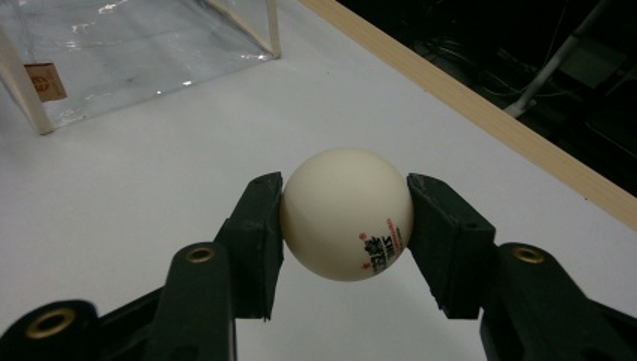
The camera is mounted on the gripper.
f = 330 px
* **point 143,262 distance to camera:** 22 cm
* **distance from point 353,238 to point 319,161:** 2 cm
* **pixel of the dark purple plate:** not found
